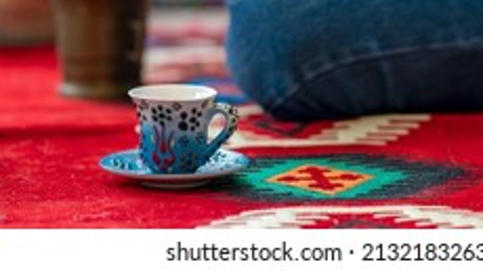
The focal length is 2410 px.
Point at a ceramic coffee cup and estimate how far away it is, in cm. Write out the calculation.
Position in the image: (179, 127)
Edge pixels: (137, 129), (238, 120)
Apparent size = sqrt((238 - 137)^2 + (129 - 120)^2) = 101 px
Actual size ≈ 7.9 cm
Depth = focal length * actual size / apparent size = 2410 * 7.9 / 101 = 188.5 cm
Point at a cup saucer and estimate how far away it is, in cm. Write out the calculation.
Position in the image: (173, 179)
Edge pixels: (103, 169), (248, 162)
Apparent size = sqrt((248 - 103)^2 + (169 - 162)^2) = 145 px
Actual size ≈ 11.5 cm
Depth = focal length * actual size / apparent size = 2410 * 11.5 / 145 = 191.1 cm
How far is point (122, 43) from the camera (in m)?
2.300
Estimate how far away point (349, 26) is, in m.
2.174
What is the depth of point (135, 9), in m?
2.306
